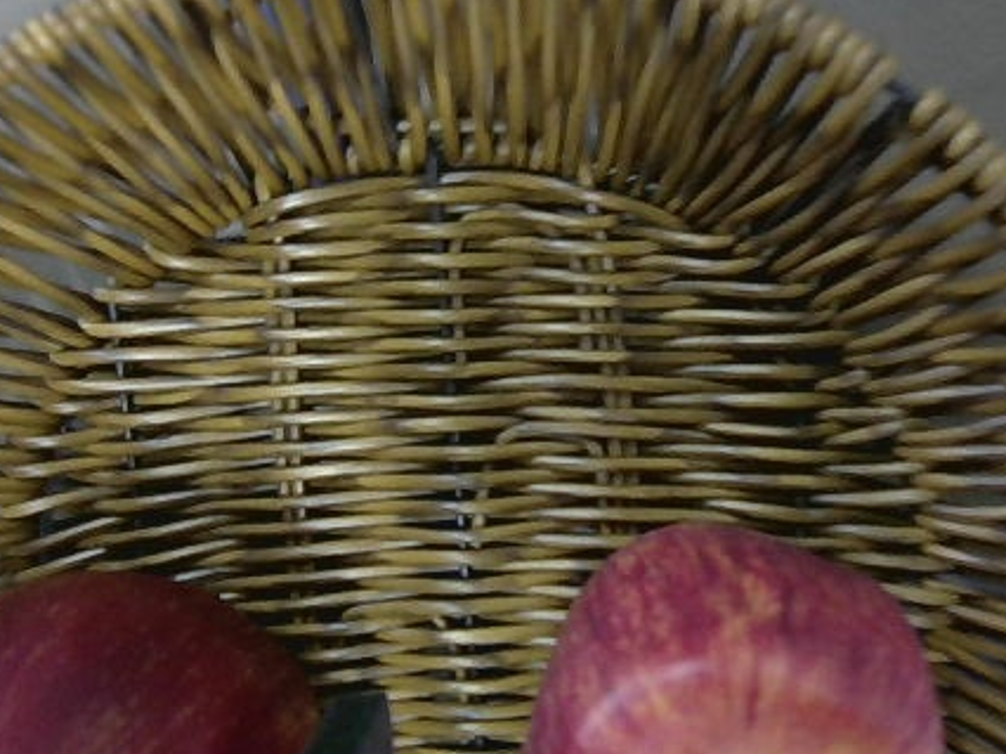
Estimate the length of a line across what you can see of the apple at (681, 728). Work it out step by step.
Physical span ≈ 5.8 cm
Edges: (530, 728), (941, 728)
Span in pixels = 941 - 530 = 411 px
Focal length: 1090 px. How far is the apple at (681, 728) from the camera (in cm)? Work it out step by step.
Distance = focal length * physical span / span in pixels = 1090 * 5.8 / 411 = 15.4 cm
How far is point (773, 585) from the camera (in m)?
0.150
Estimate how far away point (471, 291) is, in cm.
19.4
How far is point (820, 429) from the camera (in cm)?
19.3
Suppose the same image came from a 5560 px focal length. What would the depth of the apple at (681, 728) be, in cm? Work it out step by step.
Distance = focal length * physical span / span in pixels = 5560 * 5.8 / 411 = 78.5 cm
